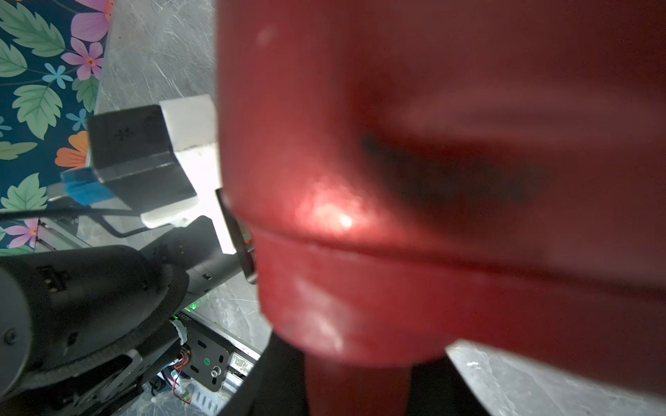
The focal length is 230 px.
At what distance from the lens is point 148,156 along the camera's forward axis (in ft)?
0.289

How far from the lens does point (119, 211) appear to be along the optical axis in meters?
0.103

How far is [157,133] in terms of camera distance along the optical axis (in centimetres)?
9.2

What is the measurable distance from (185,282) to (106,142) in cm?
12.1

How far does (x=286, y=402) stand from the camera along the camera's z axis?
0.188 ft

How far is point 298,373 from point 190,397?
42.0 cm

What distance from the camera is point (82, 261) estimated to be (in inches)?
5.33

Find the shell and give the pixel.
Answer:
[396,144]

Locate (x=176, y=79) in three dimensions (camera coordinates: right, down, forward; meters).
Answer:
(-0.238, -0.159, 0.324)

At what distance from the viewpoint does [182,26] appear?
1.037 feet

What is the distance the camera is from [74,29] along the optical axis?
14.70 inches

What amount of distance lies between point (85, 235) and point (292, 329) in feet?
1.739

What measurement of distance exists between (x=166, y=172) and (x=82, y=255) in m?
0.104

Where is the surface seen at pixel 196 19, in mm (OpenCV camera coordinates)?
(-201, -227, 311)

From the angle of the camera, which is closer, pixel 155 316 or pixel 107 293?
pixel 107 293

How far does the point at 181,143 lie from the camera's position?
0.303 ft

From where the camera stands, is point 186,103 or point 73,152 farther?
point 73,152

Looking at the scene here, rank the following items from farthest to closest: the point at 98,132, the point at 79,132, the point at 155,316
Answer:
the point at 79,132
the point at 155,316
the point at 98,132
